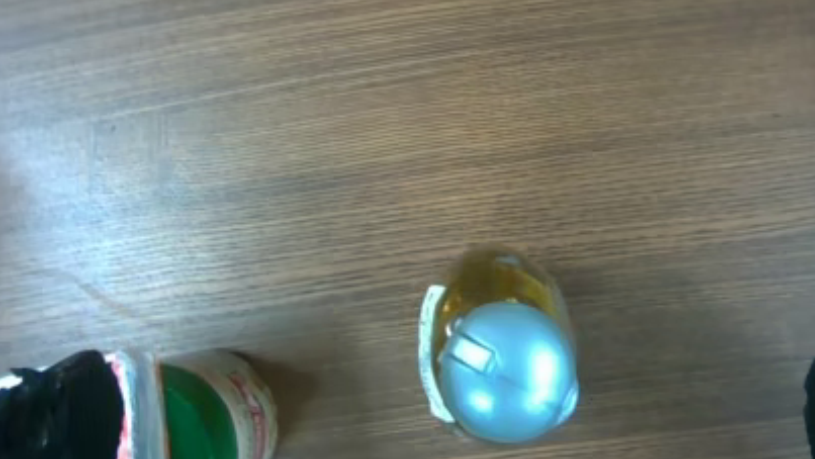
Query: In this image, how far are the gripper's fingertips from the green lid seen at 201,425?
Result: Looks like 6.5 inches.
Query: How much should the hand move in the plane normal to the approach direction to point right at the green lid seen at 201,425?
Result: It's 3.5 inches left and 4.2 inches down.
